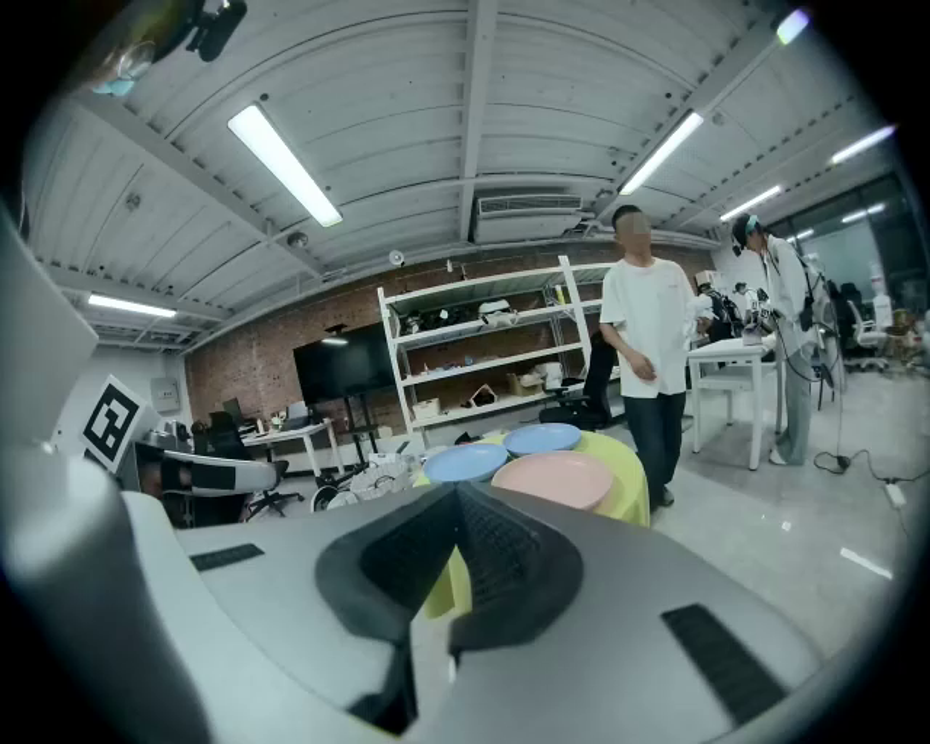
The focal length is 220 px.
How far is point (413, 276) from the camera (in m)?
2.729
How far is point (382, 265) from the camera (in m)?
2.592
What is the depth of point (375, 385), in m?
2.269
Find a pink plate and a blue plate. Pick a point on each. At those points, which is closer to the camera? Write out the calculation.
Pink plate: at (573, 478), depth ≈ 43.0 cm
Blue plate: at (544, 438), depth ≈ 70.6 cm
Depths: 43.0 < 70.6
Closer: pink plate
